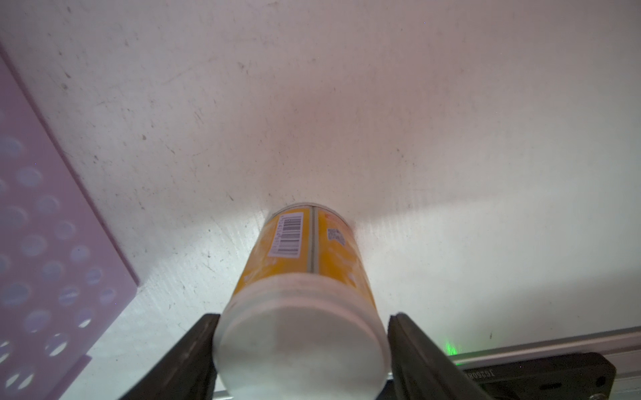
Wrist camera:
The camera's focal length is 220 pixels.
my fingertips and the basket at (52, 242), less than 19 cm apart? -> Yep
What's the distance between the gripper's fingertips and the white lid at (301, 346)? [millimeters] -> 17 mm
